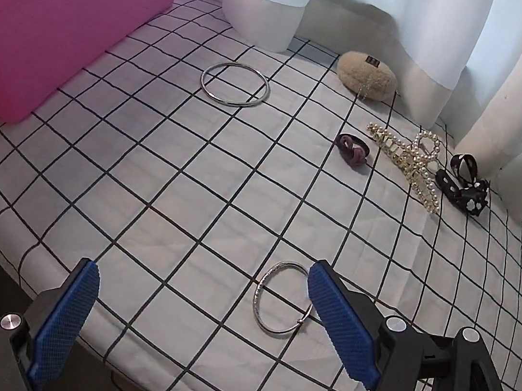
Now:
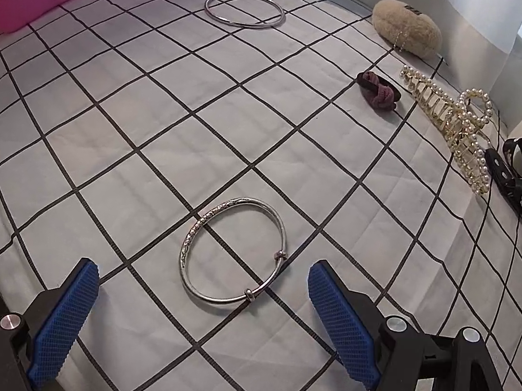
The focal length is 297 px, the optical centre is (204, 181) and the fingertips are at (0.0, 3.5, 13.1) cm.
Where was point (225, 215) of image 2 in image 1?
[273, 276]
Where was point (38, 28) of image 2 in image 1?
[48, 118]
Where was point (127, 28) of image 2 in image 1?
[141, 118]
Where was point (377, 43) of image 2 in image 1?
[344, 95]
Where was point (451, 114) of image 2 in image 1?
[408, 157]
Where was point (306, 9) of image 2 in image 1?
[283, 72]
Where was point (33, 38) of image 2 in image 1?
[47, 131]
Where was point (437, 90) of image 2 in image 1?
[397, 141]
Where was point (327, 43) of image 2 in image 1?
[308, 109]
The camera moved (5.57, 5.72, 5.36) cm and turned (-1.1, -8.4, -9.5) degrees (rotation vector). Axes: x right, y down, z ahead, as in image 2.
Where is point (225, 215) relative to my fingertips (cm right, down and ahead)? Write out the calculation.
Same point in image 1: (273, 276)
Lens distortion: small
Without the rotation = (273, 276) rotated by (1.1, 8.4, 9.5) degrees = (303, 288)
Disparity in x = 303 - 225 = 78 px
Pixels from centre = 303 - 204 = 99 px
Depth = (focal length · move right - pixels from centre · move ahead) / disparity = (297 · 5.57 - 99 · 5.36) / 78 = (1654.29 - 530.64) / 78 = 1123.65 / 78 = 14.4 cm
Right of the camera = (x - centre x) · depth / focal length = (225 - 204) · 14.4 / 297 = 1.0 cm
Down from the camera = (y - centre y) · depth / focal length = (215 - 181) · 14.4 / 297 = 1.6 cm
Offset = (right, down, depth) - fingertips = (1.0, 1.6, 14.4) - (0.0, 3.5, 13.1) = (1.0, -1.9, 1.3) cm
Between the fingers? no
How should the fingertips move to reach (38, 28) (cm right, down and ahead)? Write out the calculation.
Same point in image 1: (48, 118)
Lens distortion: too large to triangulate
Depth by eye ≈ 22.4 cm
Right of the camera ≈ -15.9 cm
Down from the camera ≈ -14.7 cm
Offset = (right, down, depth) - fingertips = (-15.9, -14.7, 22.4) - (0.0, 3.5, 13.1) = (-15.9, -18.2, 9.3) cm
Between the fingers? no
